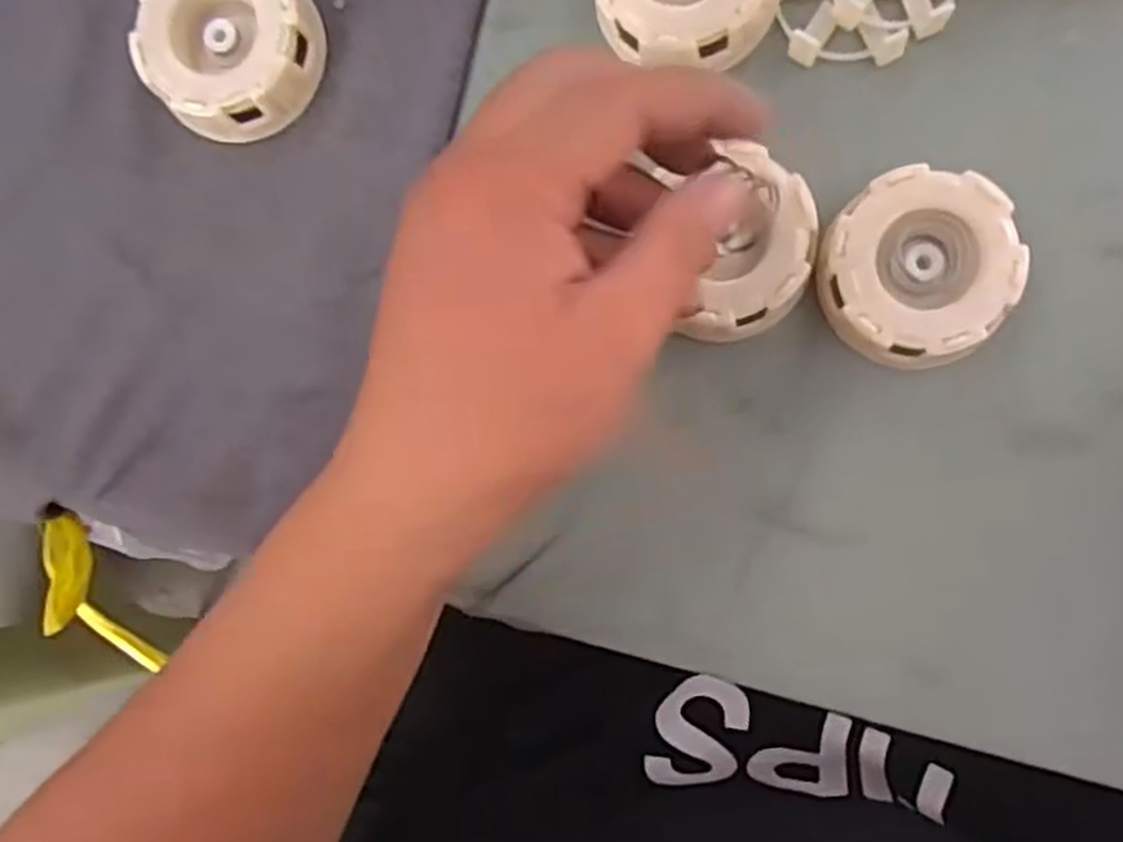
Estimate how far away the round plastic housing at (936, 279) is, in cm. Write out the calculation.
Edges: (814, 270), (1030, 269)
Real size ≈ 7.1 cm
Apparent size = sqrt((1030 - 814)^2 + (270 - 269)^2) = 216 px
Focal length ≈ 900 px
Depth = focal length * real size / apparent size = 900 * 7.1 / 216 = 29.6 cm
